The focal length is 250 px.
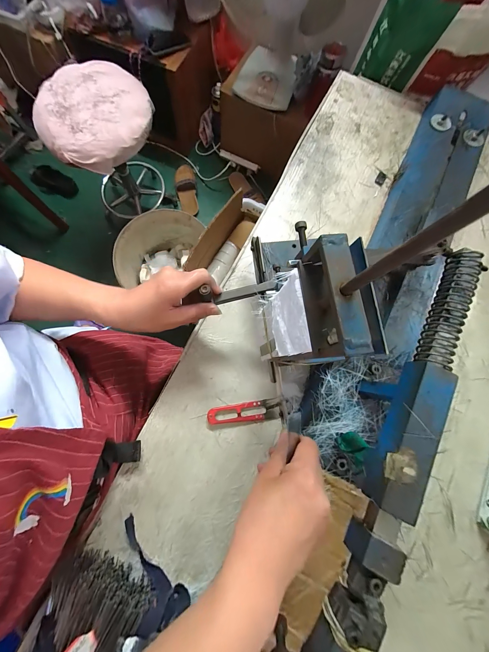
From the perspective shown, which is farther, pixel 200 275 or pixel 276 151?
pixel 276 151

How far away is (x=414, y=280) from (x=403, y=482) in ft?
0.900

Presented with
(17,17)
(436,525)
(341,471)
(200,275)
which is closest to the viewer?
(200,275)

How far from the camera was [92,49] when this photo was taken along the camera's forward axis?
0.838 m

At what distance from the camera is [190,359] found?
38.0cm

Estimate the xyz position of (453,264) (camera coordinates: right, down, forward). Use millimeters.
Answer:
(215, -68, 281)

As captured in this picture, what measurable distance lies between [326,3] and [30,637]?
153.4 centimetres

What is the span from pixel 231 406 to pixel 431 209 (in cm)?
42.3

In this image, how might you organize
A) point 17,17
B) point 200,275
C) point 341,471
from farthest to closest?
point 17,17
point 341,471
point 200,275

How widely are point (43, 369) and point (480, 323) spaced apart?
0.634 metres

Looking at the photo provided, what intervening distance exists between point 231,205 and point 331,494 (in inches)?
22.00

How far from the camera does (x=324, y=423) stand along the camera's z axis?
33.7 centimetres

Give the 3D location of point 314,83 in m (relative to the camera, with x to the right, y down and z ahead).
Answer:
(0.233, -0.831, 0.814)

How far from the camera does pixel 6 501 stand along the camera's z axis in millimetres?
173

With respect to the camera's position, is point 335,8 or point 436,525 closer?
point 436,525

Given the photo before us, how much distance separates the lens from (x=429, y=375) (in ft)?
0.823

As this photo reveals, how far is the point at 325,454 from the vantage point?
0.333 meters

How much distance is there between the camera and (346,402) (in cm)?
34.3

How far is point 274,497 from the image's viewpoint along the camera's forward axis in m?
0.240

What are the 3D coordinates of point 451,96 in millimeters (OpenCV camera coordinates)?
(365, -413, 449)

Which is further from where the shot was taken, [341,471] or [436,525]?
[436,525]

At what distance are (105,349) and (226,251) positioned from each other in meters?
0.419

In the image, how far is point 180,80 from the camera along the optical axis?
3.239 ft
